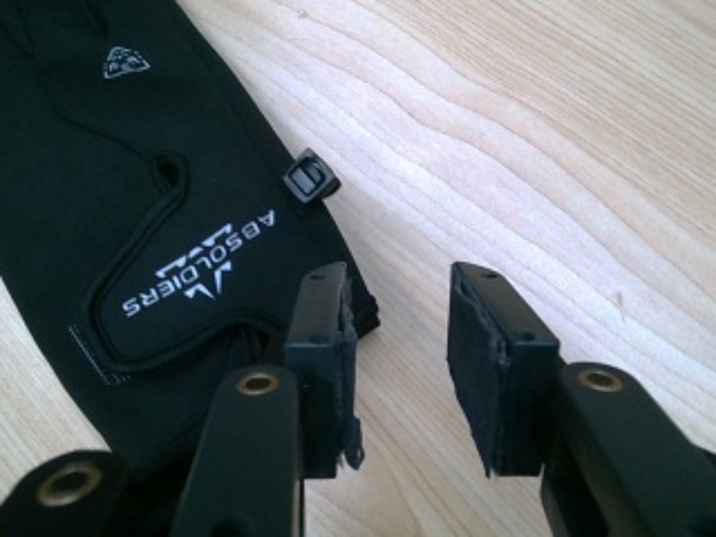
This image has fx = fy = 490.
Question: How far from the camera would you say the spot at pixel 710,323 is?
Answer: 163 mm

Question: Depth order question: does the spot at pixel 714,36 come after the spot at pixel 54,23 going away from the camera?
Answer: yes

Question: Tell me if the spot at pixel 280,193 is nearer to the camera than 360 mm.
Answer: yes

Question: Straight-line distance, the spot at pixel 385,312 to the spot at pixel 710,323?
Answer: 110 mm

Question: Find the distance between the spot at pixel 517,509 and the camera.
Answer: 149 mm

